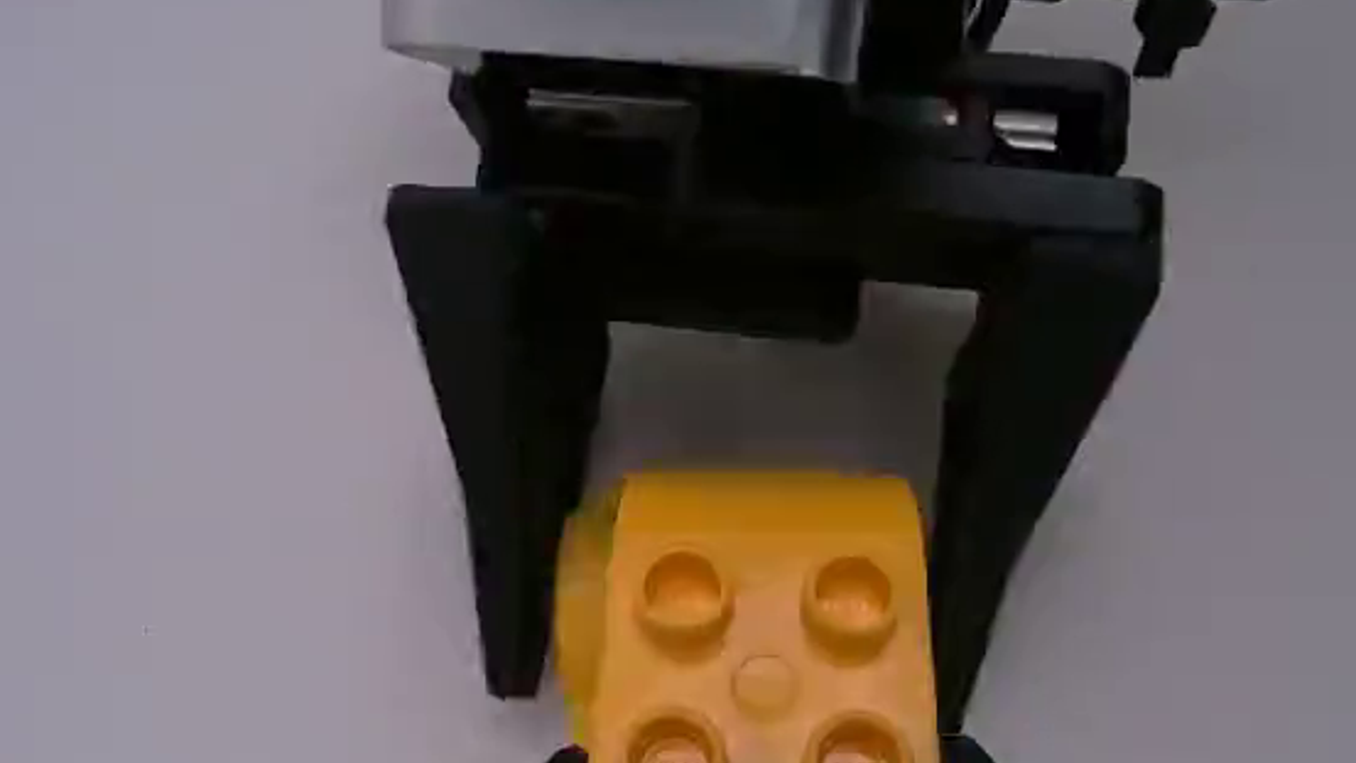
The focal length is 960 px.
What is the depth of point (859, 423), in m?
0.205
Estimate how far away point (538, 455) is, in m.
0.146
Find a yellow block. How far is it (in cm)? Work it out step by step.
Pixel: (744, 634)
Edges: (592, 759), (935, 744)
Size in the image = √((935 - 592)² + (759 - 744)²) = 343 px
Actual size ≈ 3.1 cm
Distance = focal length × actual size / size in the image = 960 × 3.1 / 343 = 8.7 cm
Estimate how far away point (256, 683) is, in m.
0.176
